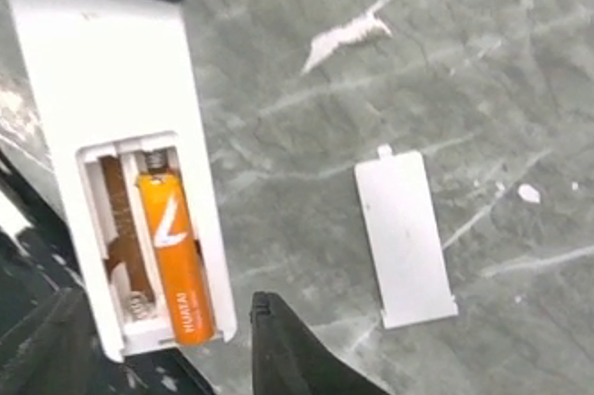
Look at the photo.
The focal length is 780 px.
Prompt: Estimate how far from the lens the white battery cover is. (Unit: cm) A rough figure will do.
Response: 28 centimeters.

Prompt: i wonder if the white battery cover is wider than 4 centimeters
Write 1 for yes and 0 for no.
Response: 0

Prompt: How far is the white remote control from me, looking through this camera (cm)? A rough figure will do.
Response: 16 centimeters.

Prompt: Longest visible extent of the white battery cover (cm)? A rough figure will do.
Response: 7 centimeters.

